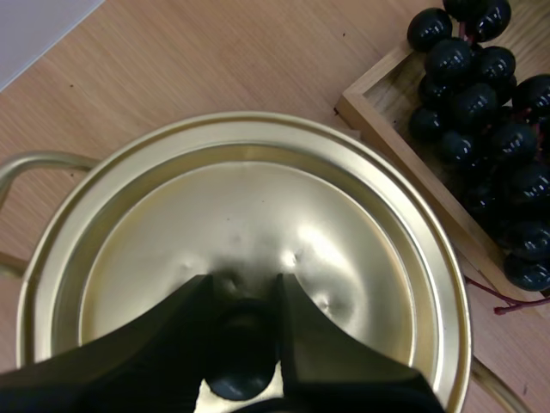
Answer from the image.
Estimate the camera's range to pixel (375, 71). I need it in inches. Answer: 7.0
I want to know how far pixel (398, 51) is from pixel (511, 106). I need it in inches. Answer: 2.5
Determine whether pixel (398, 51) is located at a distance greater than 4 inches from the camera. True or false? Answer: true
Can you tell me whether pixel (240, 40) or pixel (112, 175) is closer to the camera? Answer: pixel (112, 175)
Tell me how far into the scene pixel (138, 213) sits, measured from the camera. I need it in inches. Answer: 5.4
